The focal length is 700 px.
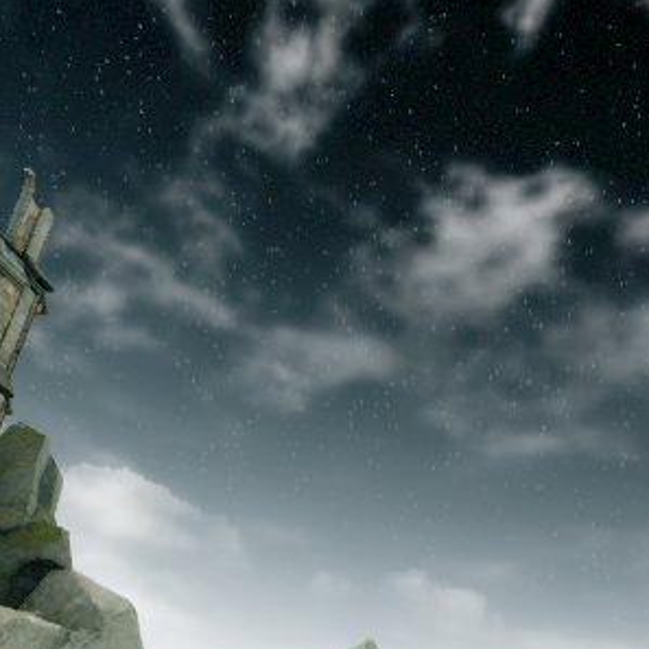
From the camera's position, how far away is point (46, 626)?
19792mm

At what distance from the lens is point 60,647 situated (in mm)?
20123

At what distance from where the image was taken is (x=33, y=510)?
26866 mm

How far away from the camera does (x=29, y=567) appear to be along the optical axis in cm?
2469

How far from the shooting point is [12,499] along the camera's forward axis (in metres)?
26.1

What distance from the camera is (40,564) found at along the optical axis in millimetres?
24885

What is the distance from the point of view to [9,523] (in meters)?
25.2
